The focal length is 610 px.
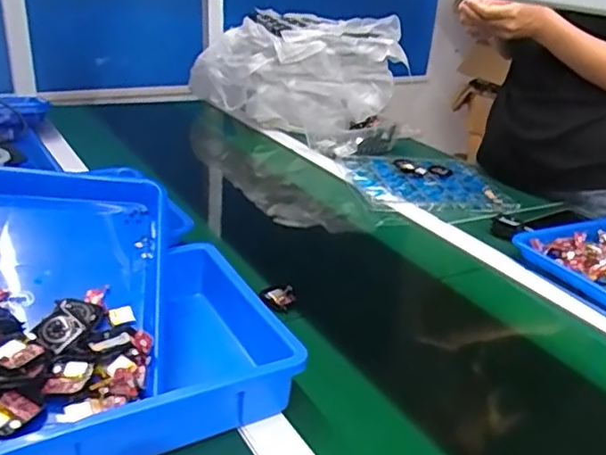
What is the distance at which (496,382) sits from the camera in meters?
1.294

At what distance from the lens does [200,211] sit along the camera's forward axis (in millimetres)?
1654

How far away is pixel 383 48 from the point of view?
4.261 feet

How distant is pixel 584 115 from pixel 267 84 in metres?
0.628

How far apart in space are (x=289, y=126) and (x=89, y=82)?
0.921 meters

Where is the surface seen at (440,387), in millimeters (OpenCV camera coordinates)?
(317, 368, 1362)

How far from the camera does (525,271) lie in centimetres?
77.5

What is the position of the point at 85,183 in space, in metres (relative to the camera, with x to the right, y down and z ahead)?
(-0.230, -0.047, 0.674)

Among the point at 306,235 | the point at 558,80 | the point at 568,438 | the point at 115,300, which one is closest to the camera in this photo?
the point at 115,300

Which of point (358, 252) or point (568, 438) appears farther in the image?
point (358, 252)

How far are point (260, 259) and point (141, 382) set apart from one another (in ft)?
3.163

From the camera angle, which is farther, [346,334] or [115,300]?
[346,334]

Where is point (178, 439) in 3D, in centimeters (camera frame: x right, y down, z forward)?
(-9.6, 16.5, 48.2)

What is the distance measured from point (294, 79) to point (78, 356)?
0.870 meters

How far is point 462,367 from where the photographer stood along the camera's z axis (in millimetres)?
1342

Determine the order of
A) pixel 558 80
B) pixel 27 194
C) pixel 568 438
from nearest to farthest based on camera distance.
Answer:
pixel 27 194 → pixel 558 80 → pixel 568 438

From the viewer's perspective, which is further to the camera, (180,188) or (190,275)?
(180,188)

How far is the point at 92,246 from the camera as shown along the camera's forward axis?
2.106 feet

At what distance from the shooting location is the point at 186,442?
0.488 meters

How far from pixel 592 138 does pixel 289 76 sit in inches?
23.99

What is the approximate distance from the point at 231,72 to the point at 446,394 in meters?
0.848

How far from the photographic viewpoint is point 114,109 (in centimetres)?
144.1

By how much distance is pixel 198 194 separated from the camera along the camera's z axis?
5.261 ft
